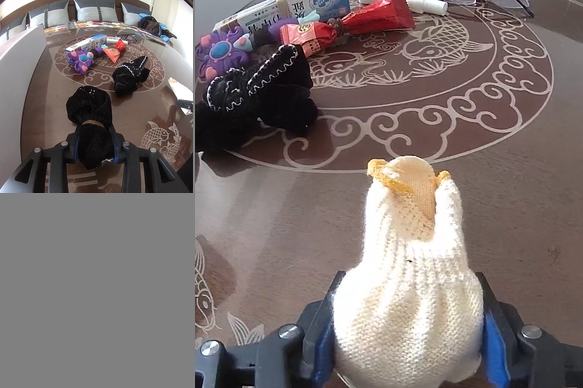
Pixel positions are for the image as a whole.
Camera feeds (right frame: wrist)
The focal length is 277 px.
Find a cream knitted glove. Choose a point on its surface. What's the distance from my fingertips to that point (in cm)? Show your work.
Where the fingertips would meet: at (410, 283), depth ≈ 12.9 cm
Cream knitted glove: at (412, 259), depth ≈ 9.8 cm
Forward = object depth - fingertip depth = 9.8 - 12.9 = -3.1 cm
Right of the fingertips ≈ 0.1 cm
Down from the fingertips ≈ -1.8 cm
Total distance = sqrt(forward^2 + right^2 + down^2) = sqrt((-3.1)^2 + 0.1^2 + (-1.8)^2) = 3.6 cm
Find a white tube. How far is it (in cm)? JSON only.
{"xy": [422, 2], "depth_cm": 22.6}
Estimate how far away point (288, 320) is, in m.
0.119
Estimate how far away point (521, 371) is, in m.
0.064
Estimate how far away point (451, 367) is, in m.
0.084
